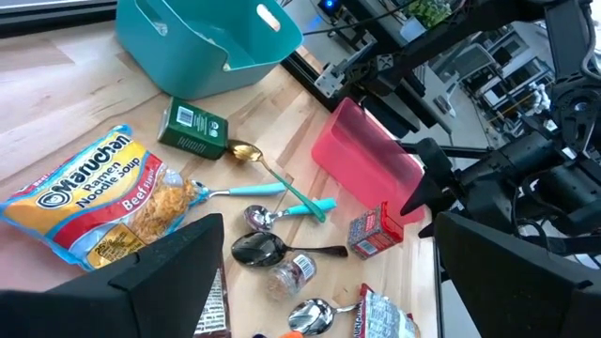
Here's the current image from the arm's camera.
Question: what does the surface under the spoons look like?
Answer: it's pale wood with visible grain and plank-like strips.

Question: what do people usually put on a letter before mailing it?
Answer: a postage stamp

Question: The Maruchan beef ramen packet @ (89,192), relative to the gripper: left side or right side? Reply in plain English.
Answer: To reach the Maruchan beef ramen packet @ (89,192), the hand has to go left.

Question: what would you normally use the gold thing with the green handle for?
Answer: stirring or scooping food

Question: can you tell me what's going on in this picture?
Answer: a robot workspace with spoons, food packages, small tins and a couple of plastic bins scattered on a wooden tabletop, with a robot arm on the right.

